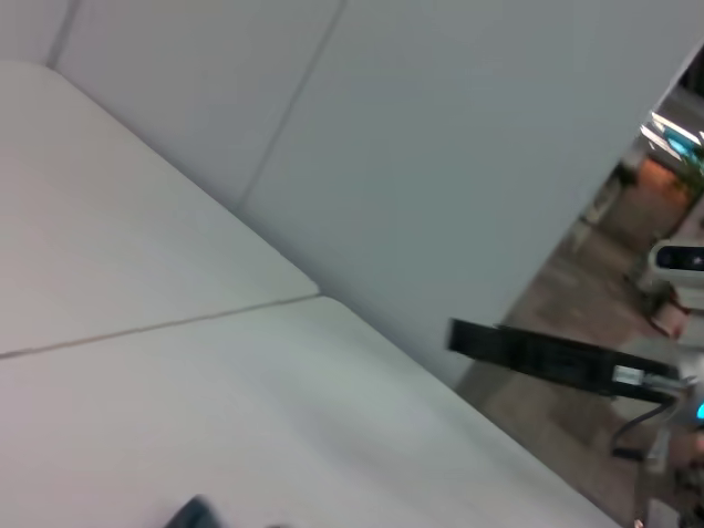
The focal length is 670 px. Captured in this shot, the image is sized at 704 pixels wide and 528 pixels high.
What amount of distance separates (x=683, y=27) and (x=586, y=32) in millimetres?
93

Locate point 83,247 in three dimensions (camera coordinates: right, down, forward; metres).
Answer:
(-0.251, -0.016, 0.633)

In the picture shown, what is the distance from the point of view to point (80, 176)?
77.2 centimetres

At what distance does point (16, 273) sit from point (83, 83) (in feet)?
1.976

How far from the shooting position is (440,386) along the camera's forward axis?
0.792 meters

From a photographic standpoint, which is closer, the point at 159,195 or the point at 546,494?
the point at 546,494

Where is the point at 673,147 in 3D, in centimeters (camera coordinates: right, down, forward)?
(237.3, -86.0, 506.6)

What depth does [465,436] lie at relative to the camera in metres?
0.714

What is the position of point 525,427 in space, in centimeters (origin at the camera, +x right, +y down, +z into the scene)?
(66.0, 62.6, 259.4)

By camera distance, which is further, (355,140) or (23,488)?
(355,140)

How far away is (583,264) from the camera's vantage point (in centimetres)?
595.7

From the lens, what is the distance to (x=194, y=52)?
3.112 feet

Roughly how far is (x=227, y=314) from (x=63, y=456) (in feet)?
0.916

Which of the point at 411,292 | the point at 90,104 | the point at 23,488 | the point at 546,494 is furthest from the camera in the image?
the point at 90,104

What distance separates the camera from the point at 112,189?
0.786m

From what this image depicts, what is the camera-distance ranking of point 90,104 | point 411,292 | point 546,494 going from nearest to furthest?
point 546,494
point 411,292
point 90,104

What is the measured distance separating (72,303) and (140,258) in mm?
136

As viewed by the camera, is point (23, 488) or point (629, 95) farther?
point (629, 95)

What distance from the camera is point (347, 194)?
86.0 cm

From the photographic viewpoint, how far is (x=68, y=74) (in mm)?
1060

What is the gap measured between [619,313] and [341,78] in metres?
5.266

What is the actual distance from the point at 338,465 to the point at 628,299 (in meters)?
6.001

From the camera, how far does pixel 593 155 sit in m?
0.730
